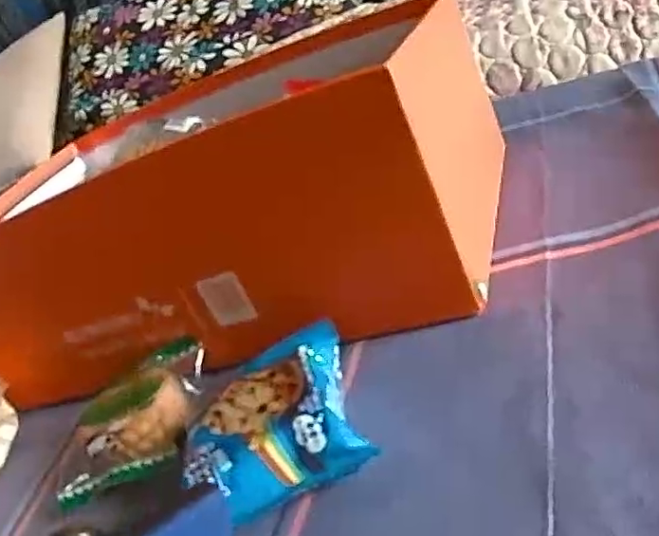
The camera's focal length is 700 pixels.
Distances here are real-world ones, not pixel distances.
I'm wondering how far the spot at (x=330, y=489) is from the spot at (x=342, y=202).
0.100 meters
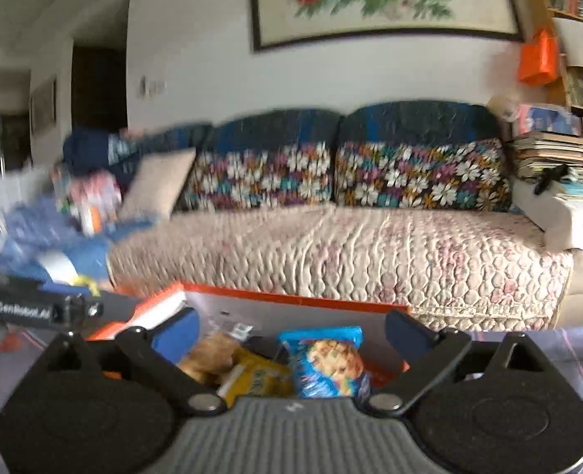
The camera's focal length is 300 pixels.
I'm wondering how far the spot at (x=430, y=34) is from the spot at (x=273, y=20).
0.953 meters
